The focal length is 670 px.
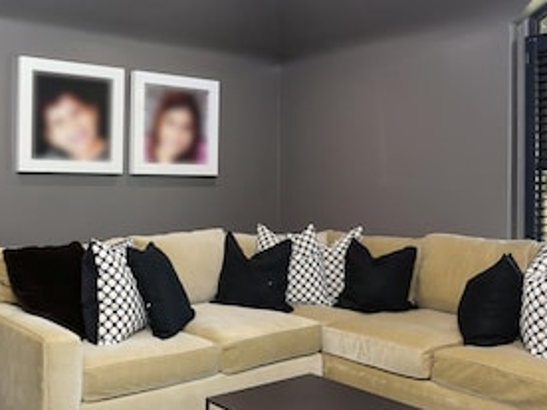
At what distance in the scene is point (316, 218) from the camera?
549cm

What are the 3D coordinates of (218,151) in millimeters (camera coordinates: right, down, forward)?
(-447, -428, 5366)

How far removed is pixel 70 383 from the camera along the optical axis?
2676 millimetres

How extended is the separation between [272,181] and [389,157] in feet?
3.99

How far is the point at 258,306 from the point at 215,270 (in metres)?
0.37

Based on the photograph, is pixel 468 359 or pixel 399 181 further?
pixel 399 181

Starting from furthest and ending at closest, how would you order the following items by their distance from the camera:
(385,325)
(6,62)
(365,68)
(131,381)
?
(365,68) → (6,62) → (385,325) → (131,381)

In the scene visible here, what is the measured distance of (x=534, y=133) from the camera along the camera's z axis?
4219 mm

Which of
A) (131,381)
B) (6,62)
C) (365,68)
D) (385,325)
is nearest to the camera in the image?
(131,381)

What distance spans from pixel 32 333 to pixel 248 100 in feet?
10.8

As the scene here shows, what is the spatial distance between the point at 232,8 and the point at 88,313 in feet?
9.45

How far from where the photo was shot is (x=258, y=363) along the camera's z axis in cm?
335

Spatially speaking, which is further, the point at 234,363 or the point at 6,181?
the point at 6,181

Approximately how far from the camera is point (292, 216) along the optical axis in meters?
5.71

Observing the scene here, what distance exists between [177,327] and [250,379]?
0.46 m

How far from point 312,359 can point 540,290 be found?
1.20 metres

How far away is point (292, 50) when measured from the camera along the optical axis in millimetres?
5532

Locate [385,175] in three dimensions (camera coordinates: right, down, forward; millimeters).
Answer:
(804, -214, 4940)

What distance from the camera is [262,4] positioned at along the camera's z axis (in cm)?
514

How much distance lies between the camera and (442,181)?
4582 millimetres

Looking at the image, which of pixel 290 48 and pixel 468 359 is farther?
pixel 290 48

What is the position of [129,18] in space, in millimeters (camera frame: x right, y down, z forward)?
(-1012, -1301, 4641)

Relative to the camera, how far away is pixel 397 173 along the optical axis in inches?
191
